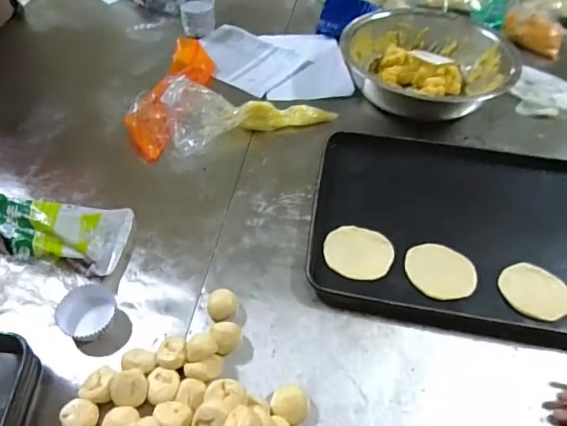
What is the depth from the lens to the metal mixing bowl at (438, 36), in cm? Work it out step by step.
Edges: (340, 51), (522, 71)
Real span across the line of sight: about 43.3 cm
Span in pixels = sqrt((522 - 340)^2 + (71 - 51)^2) = 183 px
Focal length: about 450 px
Distance = focal length * real span / span in pixels = 450 * 43.3 / 183 = 106.5 cm
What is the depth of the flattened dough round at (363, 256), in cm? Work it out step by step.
Edges: (323, 253), (394, 253)
Real span across the line of sight: about 12.4 cm
Span in pixels = 394 - 323 = 71 px
Distance = focal length * real span / span in pixels = 450 * 12.4 / 71 = 78.6 cm
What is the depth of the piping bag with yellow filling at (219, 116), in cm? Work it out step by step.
Edges: (178, 152), (336, 113)
Real span across the line of sight: about 35.3 cm
Span in pixels = sqrt((336 - 178)^2 + (152 - 113)^2) = 163 px
Distance = focal length * real span / span in pixels = 450 * 35.3 / 163 = 97.5 cm
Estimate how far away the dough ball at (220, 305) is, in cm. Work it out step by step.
Edges: (222, 288), (222, 321)
Real span across the line of sight: about 5.2 cm
Span in pixels = 321 - 288 = 33 px
Distance = focal length * real span / span in pixels = 450 * 5.2 / 33 = 70.9 cm
